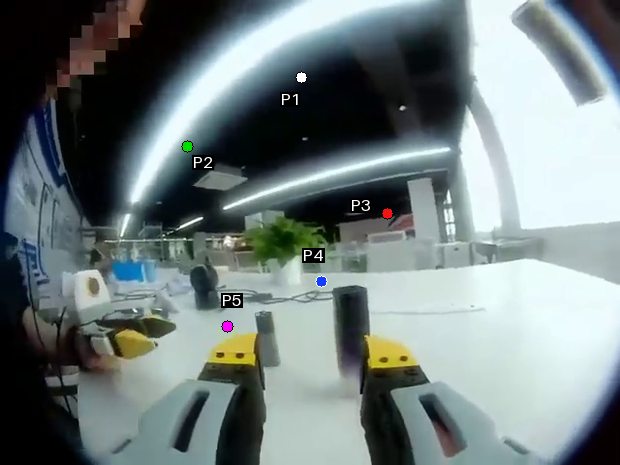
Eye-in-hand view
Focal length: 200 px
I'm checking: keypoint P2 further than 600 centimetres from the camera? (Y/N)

N

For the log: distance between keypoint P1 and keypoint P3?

414.5 centimetres

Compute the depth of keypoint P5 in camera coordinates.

41.5 centimetres

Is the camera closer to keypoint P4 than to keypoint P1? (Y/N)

Y

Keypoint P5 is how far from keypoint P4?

63.0 centimetres

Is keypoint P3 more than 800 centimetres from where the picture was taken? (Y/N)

N

